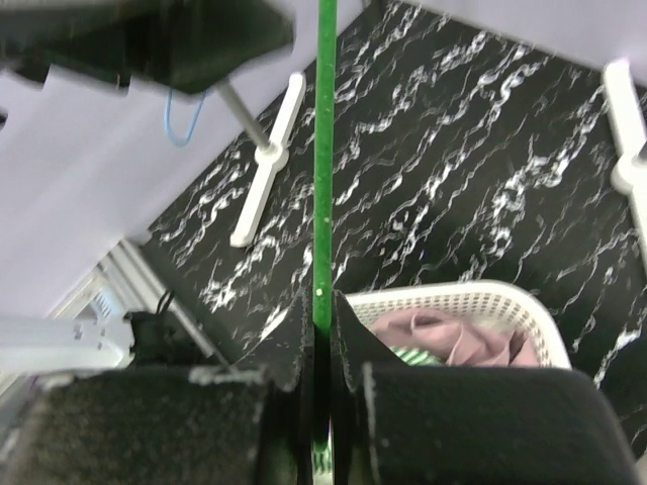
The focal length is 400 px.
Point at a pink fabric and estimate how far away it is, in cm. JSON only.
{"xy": [459, 343], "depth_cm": 44.0}
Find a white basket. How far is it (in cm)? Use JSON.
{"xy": [495, 303], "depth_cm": 47.8}
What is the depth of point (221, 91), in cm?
58.1
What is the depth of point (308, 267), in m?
0.64
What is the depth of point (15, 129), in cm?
56.8
